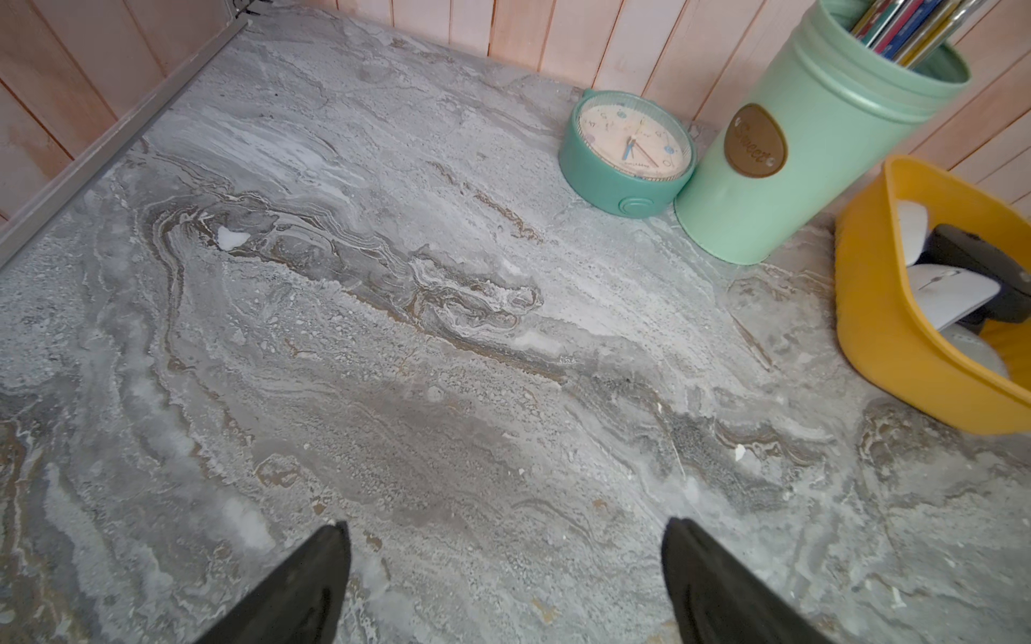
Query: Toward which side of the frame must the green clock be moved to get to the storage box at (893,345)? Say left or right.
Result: right
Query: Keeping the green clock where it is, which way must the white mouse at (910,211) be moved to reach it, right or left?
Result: left
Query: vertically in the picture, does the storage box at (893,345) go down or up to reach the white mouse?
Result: up
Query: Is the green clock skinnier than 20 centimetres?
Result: yes
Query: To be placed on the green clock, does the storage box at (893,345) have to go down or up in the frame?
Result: up
